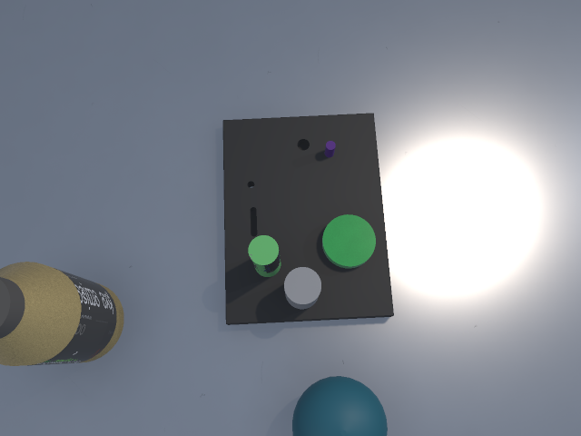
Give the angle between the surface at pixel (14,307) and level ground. Around 90 deg.
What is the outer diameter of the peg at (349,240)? Around 0.036m.
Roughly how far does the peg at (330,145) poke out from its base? Around 0.014m.
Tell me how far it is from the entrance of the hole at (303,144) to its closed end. Around 0.010m.
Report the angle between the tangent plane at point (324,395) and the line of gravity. Around 41 deg.
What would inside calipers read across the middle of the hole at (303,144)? Around 0.009m.
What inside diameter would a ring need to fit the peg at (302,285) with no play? Around 0.023m.
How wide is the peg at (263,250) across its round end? Around 0.018m.
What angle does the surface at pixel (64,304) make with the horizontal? Around 60 deg.
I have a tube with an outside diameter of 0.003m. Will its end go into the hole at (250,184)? Yes.
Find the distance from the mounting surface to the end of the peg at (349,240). Around 0.008m.
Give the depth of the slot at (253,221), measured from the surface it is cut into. Around 0.008m.
